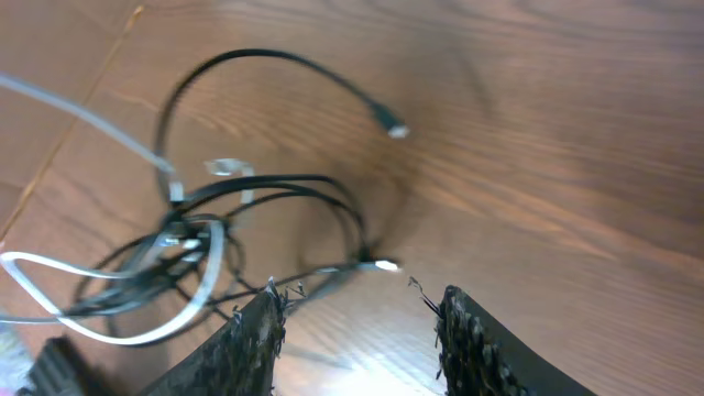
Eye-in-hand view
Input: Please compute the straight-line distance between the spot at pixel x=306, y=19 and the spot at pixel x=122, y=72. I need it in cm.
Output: 46.3 cm
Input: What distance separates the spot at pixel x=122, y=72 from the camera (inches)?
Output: 29.4 in
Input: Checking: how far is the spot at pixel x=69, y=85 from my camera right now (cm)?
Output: 75.1 cm
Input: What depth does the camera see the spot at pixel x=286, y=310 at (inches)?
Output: 15.3 in
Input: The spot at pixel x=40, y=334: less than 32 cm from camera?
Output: No
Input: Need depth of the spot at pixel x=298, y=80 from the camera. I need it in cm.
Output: 50.0 cm
